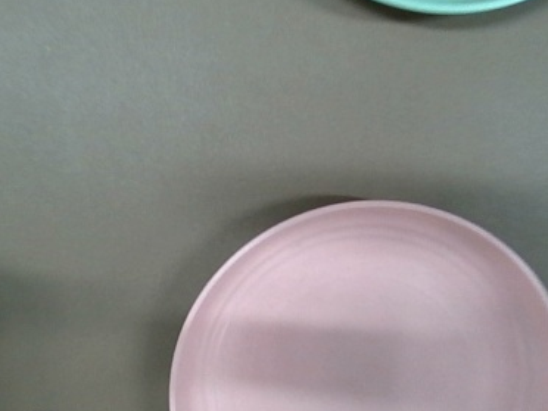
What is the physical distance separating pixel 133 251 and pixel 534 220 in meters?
0.21

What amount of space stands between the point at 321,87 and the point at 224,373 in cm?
15.3

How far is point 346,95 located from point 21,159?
6.54 inches

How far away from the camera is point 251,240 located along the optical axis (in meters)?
0.29

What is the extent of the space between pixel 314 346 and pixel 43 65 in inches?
7.75

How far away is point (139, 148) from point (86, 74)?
0.144 ft

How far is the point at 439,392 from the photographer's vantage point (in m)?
0.30

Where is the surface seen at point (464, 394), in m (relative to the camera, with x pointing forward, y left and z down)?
(0.301, -0.102, 0.101)

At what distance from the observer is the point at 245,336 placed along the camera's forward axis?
11.49 inches

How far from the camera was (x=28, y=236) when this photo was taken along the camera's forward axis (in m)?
0.29

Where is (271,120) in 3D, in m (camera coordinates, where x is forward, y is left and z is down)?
(0.287, 0.001, -0.042)

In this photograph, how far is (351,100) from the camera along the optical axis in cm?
28.7

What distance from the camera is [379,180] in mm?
292

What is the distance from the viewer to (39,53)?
11.02 inches

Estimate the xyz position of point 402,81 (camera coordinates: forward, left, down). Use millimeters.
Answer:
(286, -64, -61)

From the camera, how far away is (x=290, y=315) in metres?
0.29

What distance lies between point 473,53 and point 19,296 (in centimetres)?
26.1

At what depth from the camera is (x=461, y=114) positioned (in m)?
0.29
